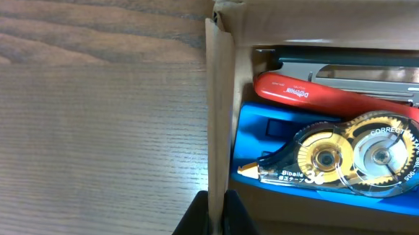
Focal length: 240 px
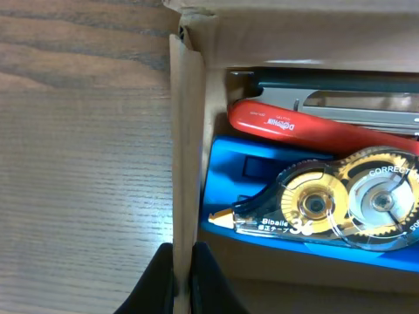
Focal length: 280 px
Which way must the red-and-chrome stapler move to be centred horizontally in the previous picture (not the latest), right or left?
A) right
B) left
B) left
